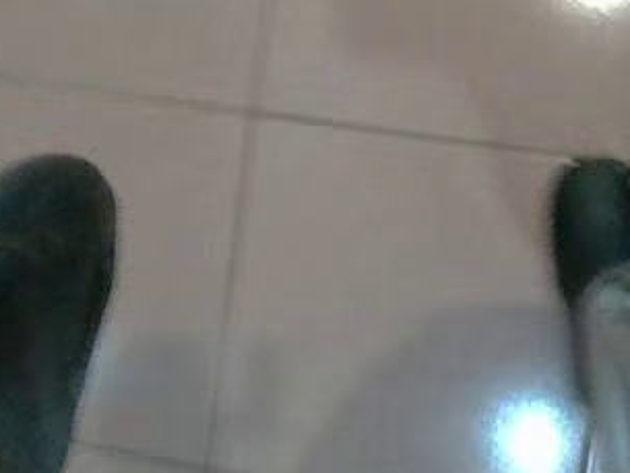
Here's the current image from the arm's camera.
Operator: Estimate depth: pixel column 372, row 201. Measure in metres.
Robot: 0.660 metres
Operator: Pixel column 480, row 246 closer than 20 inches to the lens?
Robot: No
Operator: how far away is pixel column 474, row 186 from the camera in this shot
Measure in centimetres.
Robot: 64.5 centimetres
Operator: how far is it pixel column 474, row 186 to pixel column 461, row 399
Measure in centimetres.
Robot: 16.7 centimetres
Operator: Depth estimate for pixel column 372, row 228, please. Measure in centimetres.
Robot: 66.3 centimetres
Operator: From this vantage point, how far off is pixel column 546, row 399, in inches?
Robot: 26.0 inches
